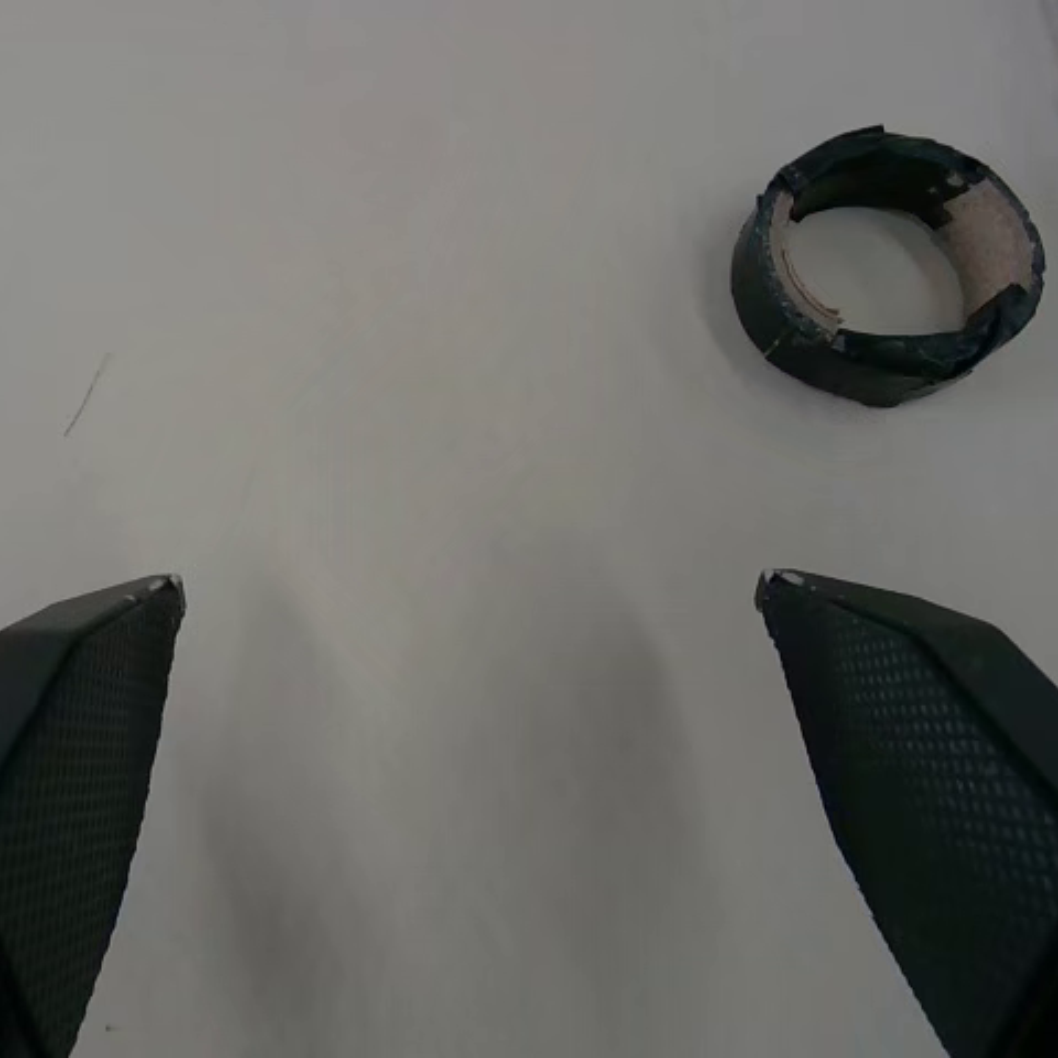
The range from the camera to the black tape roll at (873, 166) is 0.134 m.
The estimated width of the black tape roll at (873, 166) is 0.043 m.
